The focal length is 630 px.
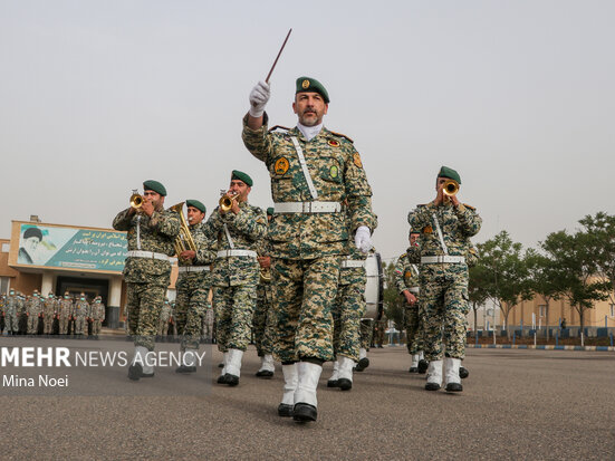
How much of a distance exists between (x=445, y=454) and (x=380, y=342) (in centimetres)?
2721

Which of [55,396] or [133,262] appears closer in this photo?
[55,396]

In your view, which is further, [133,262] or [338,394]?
[133,262]

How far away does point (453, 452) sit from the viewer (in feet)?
11.0

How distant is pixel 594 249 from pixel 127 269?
33.4m

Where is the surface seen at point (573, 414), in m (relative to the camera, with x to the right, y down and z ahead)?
(2.09, 1.45, 4.96)

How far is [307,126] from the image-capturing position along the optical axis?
4961mm

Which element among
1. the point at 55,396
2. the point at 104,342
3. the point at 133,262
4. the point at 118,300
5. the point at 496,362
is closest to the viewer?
the point at 55,396

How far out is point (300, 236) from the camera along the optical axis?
463cm

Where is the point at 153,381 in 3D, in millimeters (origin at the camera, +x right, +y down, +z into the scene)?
(-1701, 1664, 6984)

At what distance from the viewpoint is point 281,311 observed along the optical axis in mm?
4743

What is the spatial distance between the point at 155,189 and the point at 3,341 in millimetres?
13624

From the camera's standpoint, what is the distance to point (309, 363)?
4.34 meters

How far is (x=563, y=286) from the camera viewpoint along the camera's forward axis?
3781 centimetres

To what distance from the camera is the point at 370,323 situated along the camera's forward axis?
10660 millimetres

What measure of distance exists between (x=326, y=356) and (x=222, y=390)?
2.22 metres

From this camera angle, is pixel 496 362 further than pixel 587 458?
Yes

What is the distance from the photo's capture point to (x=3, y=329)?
29829mm

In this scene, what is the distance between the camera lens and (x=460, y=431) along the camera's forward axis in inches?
158

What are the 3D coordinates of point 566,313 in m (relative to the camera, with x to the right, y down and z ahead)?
(27.59, 8.80, 67.19)

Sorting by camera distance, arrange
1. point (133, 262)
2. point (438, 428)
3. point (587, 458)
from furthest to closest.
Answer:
1. point (133, 262)
2. point (438, 428)
3. point (587, 458)

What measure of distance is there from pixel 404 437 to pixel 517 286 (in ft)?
138

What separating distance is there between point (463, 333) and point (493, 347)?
29.3 m
